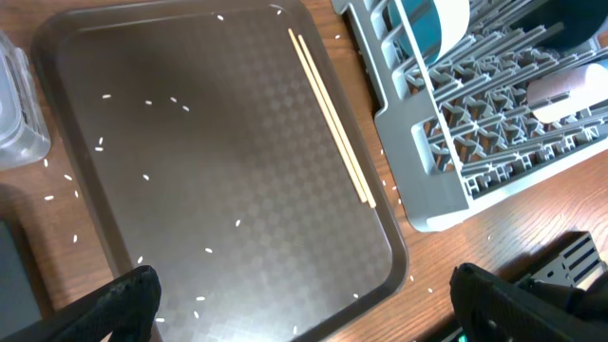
### Give the distance from the end effector fingertips to the black tray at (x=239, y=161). No need to be exact. Reply in plain English.
The gap is 263 mm.

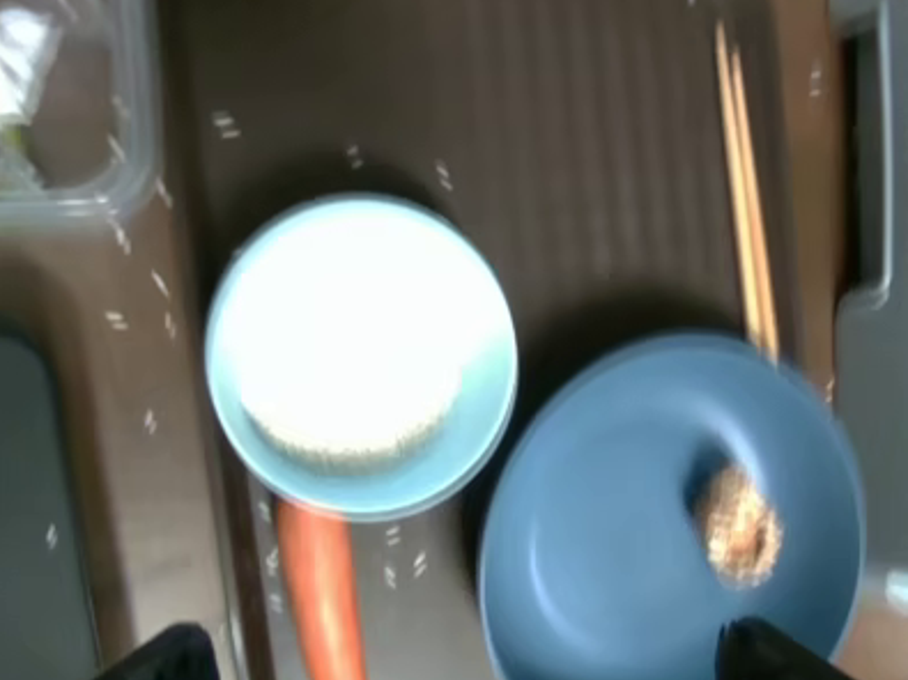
### Give the distance from the end effector fingertips to the carrot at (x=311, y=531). No need to be exact. Reply in plain English.
The gap is 216 mm.

